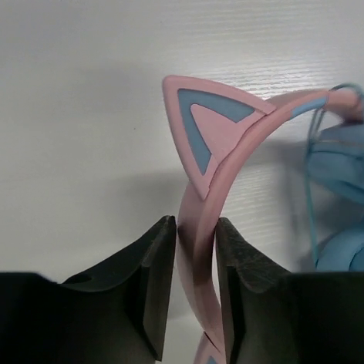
Q: How far is the pink headband at 223,165 from my fingertips?
A: The gap is 0.038 metres.
